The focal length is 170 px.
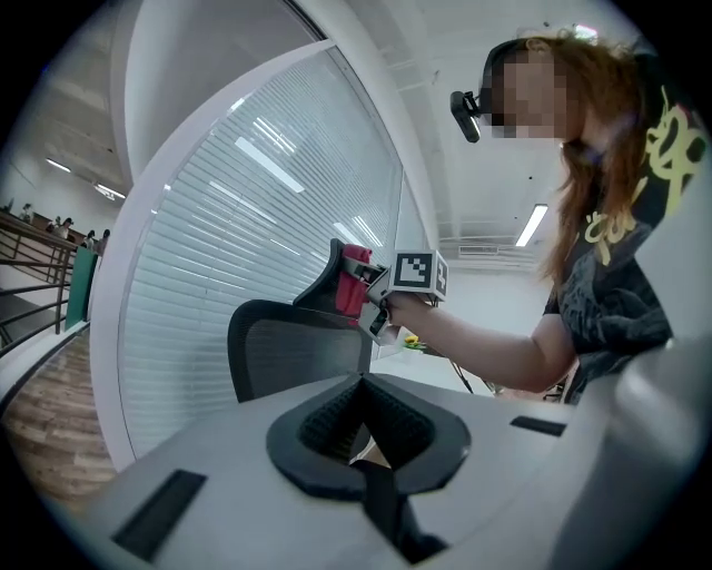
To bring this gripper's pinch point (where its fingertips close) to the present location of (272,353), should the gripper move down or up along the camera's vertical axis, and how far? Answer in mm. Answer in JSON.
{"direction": "down", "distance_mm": 85}

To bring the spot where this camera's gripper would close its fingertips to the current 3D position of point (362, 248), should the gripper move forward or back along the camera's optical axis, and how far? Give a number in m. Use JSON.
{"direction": "forward", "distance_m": 0.218}

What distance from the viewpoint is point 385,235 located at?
1036 mm

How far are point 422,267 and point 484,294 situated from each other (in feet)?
14.27

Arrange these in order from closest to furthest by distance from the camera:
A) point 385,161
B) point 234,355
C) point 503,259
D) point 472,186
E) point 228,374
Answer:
point 234,355 → point 228,374 → point 385,161 → point 472,186 → point 503,259

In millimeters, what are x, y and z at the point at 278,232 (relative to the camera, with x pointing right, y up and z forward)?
(-220, 152, 429)

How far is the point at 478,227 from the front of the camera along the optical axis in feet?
10.29

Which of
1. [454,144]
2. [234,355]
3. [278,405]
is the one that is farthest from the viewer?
[454,144]

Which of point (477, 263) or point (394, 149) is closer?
point (394, 149)

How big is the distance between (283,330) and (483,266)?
173.55 inches

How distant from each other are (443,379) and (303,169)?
1070mm

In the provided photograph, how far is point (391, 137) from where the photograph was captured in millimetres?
1034

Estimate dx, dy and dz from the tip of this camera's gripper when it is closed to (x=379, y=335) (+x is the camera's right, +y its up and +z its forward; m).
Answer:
(0.027, -0.025, 0.151)

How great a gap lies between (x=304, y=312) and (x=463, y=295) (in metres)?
4.24

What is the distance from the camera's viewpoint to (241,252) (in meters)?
0.34

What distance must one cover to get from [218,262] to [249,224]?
120mm

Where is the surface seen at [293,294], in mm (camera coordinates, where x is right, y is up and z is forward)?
(-191, -23, 475)

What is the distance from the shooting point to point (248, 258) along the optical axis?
1.178ft

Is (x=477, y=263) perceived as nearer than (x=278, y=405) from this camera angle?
No

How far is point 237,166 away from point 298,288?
0.37m

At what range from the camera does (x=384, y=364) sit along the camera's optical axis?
0.87 meters

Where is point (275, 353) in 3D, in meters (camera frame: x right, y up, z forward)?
(-0.174, -0.141, 0.319)

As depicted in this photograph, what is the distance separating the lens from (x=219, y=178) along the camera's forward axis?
266mm

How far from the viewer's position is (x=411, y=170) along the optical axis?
1.50 metres

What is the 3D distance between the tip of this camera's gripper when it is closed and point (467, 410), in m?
0.07

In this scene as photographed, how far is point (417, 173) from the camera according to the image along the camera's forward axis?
176.5cm

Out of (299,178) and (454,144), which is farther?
(454,144)
